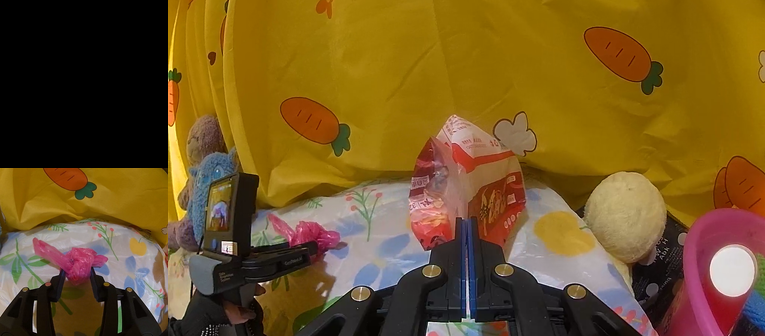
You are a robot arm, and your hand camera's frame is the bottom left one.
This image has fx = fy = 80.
how far away is the knotted pink plastic bag at (77, 263) from the camera in this shot
Reply in plain English.
Around 10.2 cm.
Estimate depth: the floral sheet at (123, 245). Reply in plain English.
The camera is 19.0 cm from the floral sheet at (123, 245).
What distance is pixel (78, 280) from the camera at? Reply in plain English.
That's 10.4 cm.
Estimate the camera's range to pixel (18, 252). Reply in plain English.
About 12.5 cm.
